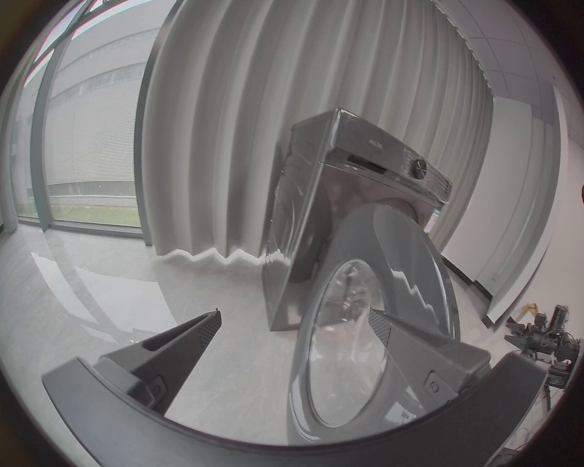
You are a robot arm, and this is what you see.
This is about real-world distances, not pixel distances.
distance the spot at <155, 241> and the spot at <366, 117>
145.7 cm
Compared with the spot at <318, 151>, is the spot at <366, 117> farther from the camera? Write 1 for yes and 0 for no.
1
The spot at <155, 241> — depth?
75.9 cm
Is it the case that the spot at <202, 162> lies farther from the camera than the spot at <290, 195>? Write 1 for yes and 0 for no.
1
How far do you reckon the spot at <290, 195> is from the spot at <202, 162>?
51.8 cm
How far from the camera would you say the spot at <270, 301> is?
65.4 cm
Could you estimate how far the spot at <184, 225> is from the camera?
81.0 cm
